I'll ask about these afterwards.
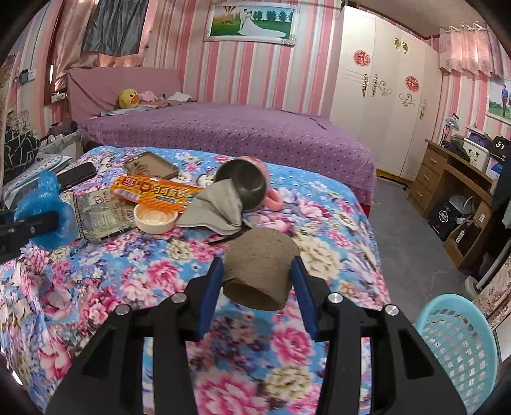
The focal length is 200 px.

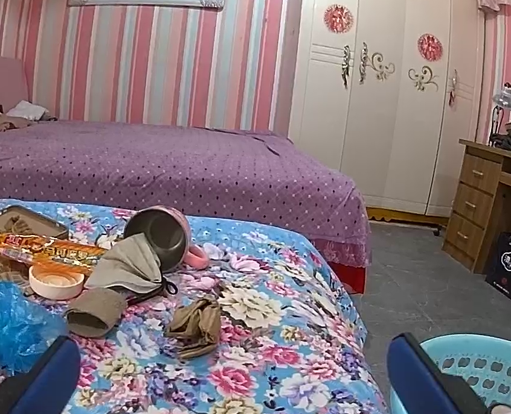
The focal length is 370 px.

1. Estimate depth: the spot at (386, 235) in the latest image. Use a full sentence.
Relative to the camera, the spot at (386, 235) in the latest image sits at a depth of 2354 mm.
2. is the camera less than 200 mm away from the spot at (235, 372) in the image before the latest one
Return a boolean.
True
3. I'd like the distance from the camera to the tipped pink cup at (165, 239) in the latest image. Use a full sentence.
Seen from the camera, the tipped pink cup at (165, 239) in the latest image lies at a depth of 430 mm.
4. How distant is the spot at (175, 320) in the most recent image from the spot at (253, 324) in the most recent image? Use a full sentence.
The direct distance between the spot at (253, 324) in the most recent image and the spot at (175, 320) in the most recent image works out to 85 mm.
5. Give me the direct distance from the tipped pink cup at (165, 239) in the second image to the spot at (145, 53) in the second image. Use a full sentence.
Taking depth into account, the tipped pink cup at (165, 239) in the second image and the spot at (145, 53) in the second image are 2790 mm apart.
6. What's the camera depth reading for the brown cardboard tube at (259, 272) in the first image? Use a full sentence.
In camera coordinates, the brown cardboard tube at (259, 272) in the first image has a depth of 115 mm.
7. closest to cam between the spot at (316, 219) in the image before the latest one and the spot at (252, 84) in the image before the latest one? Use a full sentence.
Between the spot at (316, 219) in the image before the latest one and the spot at (252, 84) in the image before the latest one, the one closer to the camera is the spot at (316, 219) in the image before the latest one.
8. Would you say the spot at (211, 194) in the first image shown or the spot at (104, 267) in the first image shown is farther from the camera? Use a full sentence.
Comparing how far the spot at (211, 194) in the first image shown and the spot at (104, 267) in the first image shown are from the camera, the farther is the spot at (211, 194) in the first image shown.
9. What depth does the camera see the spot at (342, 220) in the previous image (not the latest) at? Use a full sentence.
Measured from the camera, the spot at (342, 220) in the previous image (not the latest) is 285 mm away.
